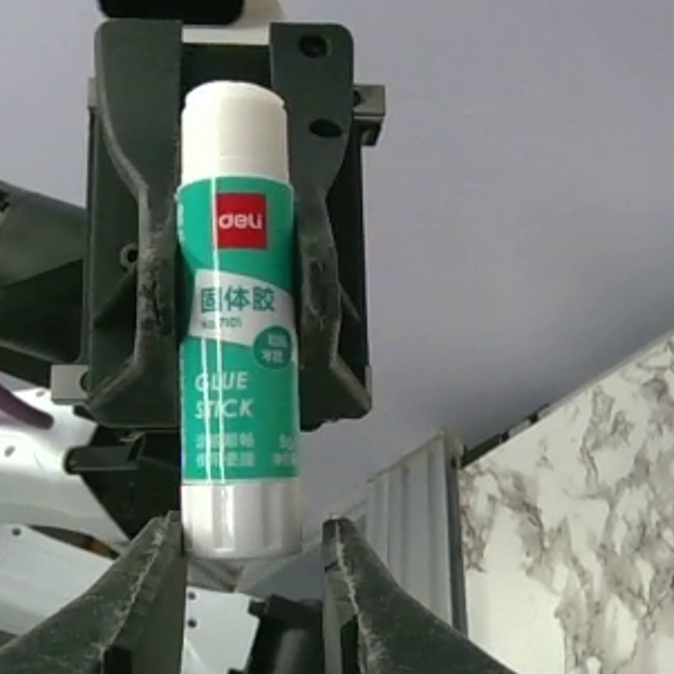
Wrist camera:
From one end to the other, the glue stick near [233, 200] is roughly 7.4 cm.
